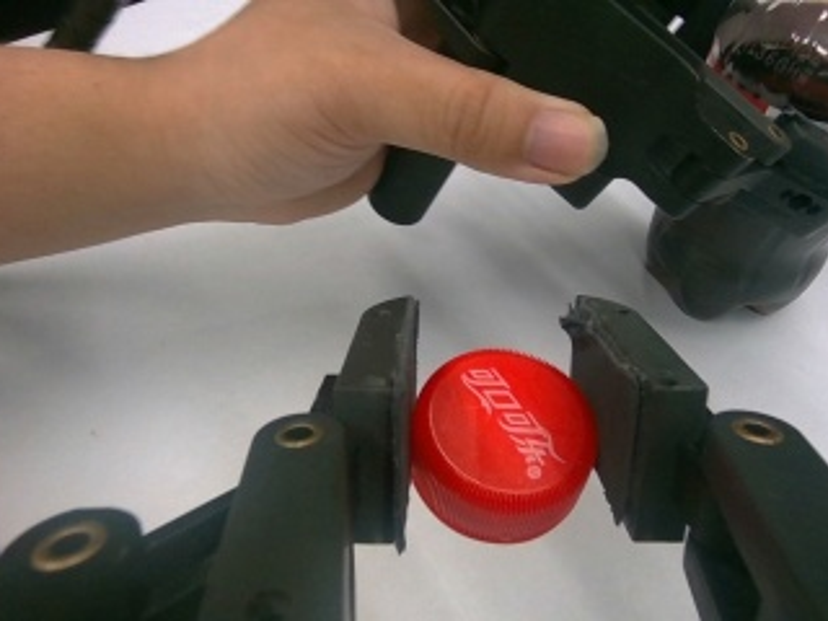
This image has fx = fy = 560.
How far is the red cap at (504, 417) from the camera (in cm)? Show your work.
Physical size ≈ 3.0 cm
Edge pixels: (504, 350), (504, 542)
Size in the image = 542 − 350 = 192 px
Distance from the camera = focal length × physical size / size in the image = 560 × 3.0 / 192 = 8.8 cm
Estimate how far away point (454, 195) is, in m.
0.262
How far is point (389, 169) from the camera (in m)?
0.182
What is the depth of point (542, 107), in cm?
11.9
